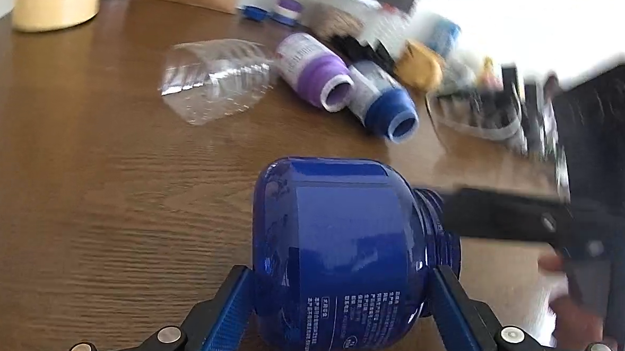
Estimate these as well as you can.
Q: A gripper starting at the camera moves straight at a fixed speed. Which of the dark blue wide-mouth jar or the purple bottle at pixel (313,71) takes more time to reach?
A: The purple bottle
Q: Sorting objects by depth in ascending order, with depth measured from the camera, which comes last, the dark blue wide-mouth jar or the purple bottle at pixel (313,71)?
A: The purple bottle
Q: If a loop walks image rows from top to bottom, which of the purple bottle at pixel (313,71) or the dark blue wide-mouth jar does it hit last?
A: The dark blue wide-mouth jar
